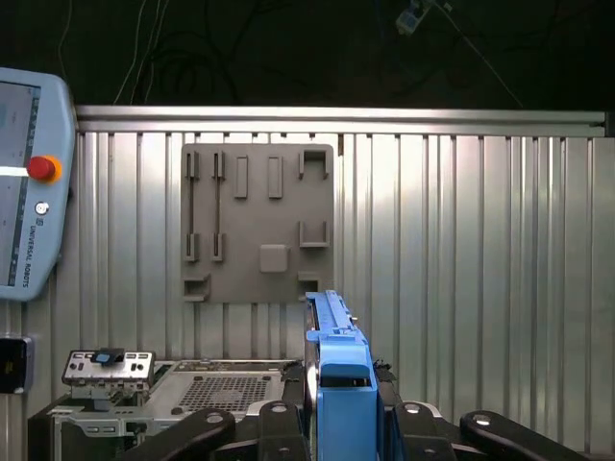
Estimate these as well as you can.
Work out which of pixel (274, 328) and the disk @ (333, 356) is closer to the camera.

The disk @ (333, 356)

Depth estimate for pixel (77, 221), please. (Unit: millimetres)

521 millimetres

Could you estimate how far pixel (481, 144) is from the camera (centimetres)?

53.8 centimetres

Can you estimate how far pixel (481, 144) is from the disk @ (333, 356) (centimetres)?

49.6 centimetres

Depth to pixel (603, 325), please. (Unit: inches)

21.4 inches

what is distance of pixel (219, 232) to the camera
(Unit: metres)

0.518 metres

